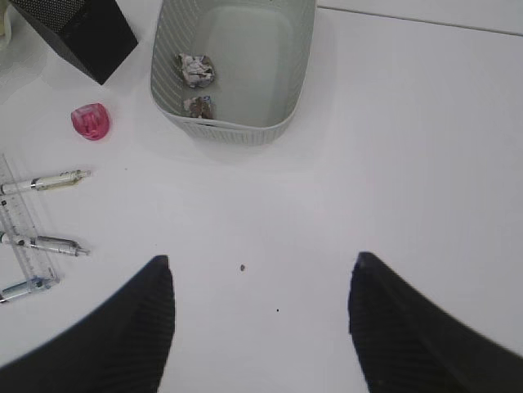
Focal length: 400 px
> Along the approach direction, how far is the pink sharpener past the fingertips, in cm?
about 35.6 cm
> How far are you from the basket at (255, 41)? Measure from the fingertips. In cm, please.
about 42.8 cm
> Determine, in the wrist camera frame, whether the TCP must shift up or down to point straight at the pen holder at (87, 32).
up
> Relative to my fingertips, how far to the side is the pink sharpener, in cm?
18.6 cm to the left
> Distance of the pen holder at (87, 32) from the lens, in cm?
about 41.9 cm
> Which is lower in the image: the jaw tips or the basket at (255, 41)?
the jaw tips
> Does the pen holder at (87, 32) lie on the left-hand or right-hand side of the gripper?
left
